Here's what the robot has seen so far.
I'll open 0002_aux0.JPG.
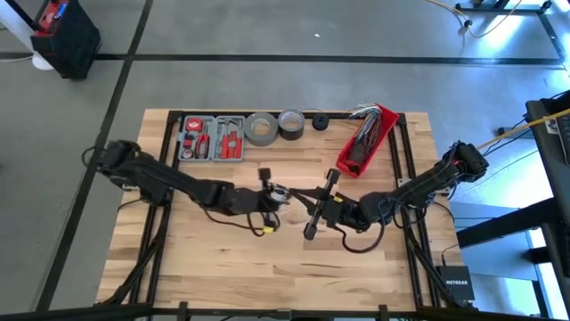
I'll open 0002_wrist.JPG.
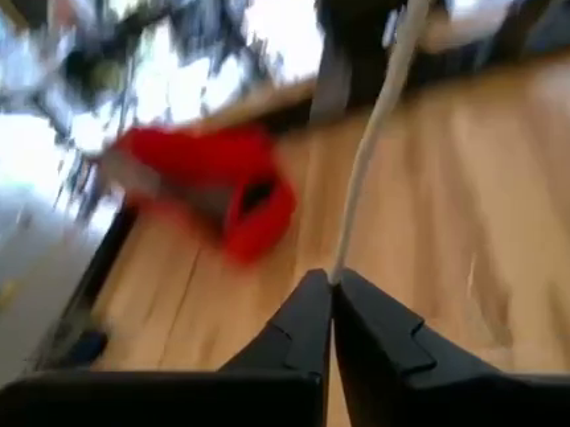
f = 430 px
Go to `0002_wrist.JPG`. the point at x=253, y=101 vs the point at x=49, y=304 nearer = The point at x=253, y=101.
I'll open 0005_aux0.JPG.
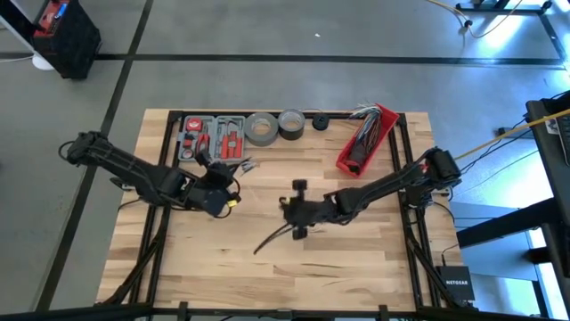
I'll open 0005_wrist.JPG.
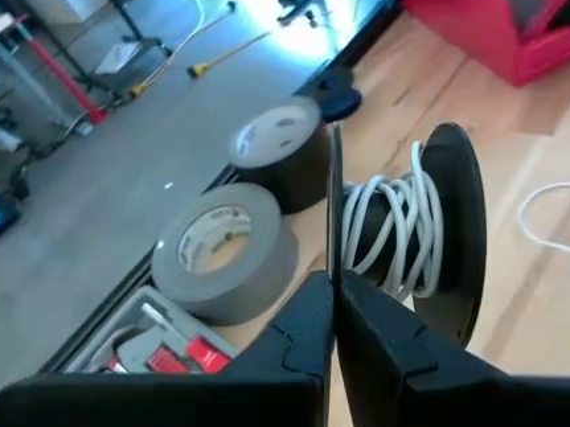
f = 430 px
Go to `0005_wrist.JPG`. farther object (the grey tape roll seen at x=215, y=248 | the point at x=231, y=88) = The point at x=231, y=88.
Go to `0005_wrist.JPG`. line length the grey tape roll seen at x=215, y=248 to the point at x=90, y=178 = 2.324 meters.
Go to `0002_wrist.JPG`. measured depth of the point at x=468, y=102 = 0.479 meters.
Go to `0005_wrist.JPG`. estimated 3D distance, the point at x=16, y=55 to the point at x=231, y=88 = 1.517 meters.
